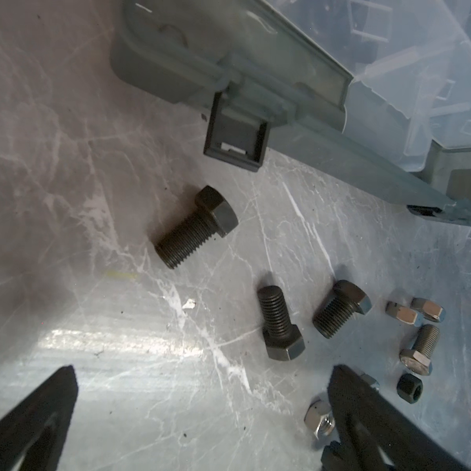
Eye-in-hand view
Should the gripper translate right or left in the image frame to increase separation from the silver bolt at (420, 350)? left
With the gripper held fixed, is a leftward move what the black nut at (410, 387) needs to line up with it? Yes.
To move toward the black nut at (410, 387), should the gripper go up or down in the image? down
